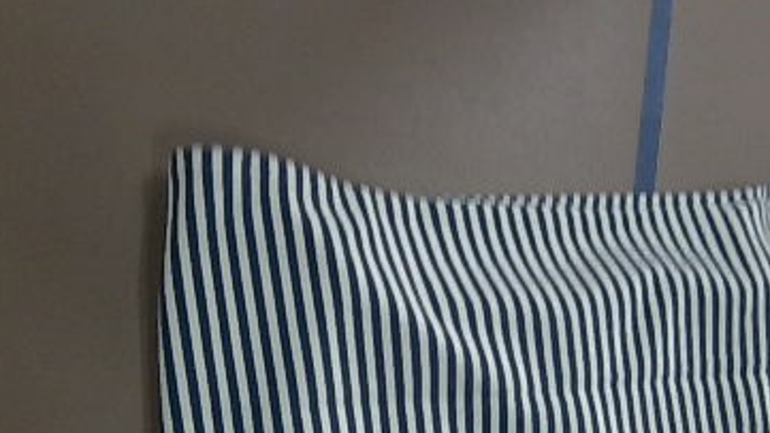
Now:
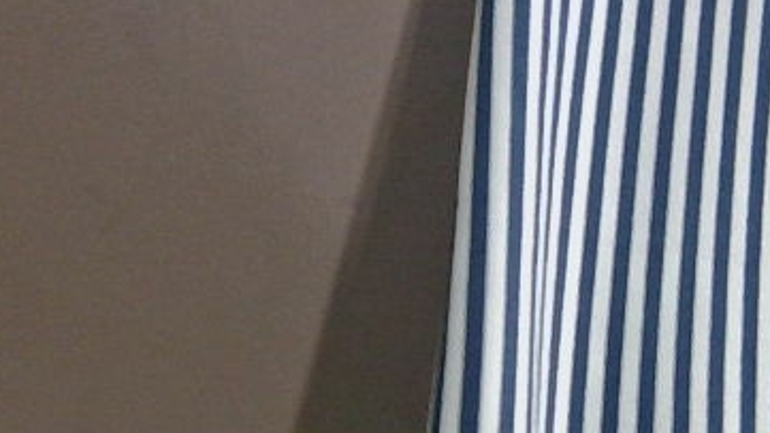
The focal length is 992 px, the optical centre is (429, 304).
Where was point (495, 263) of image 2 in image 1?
out of view
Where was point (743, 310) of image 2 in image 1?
out of view
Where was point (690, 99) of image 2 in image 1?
out of view
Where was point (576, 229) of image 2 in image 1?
out of view
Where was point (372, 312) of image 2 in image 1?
out of view
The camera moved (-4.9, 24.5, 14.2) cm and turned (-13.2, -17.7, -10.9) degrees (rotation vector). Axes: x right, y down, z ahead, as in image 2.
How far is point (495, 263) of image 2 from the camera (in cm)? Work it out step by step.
Match in image 1: out of view, so can't triangulate
Depth ≈ 16.7 cm
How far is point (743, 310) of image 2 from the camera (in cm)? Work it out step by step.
Match in image 1: out of view, so can't triangulate
Depth ≈ 20.2 cm
